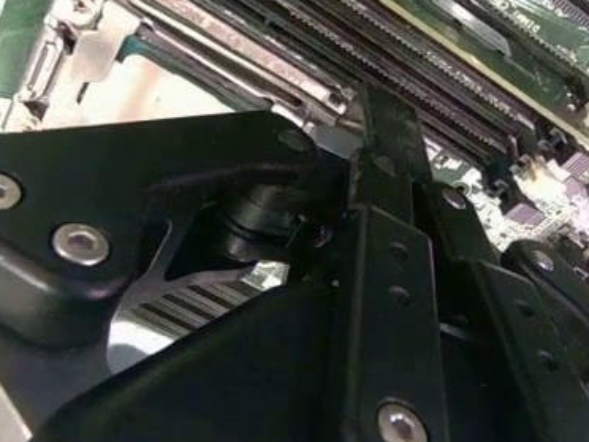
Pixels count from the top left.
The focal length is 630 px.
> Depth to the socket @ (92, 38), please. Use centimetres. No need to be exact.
16 centimetres
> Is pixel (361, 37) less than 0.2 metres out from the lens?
yep
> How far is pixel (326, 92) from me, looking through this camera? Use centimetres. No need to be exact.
17 centimetres
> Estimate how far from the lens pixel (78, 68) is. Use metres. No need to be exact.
0.17 metres
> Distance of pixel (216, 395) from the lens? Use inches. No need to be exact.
3 inches
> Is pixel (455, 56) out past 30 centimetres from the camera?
nope
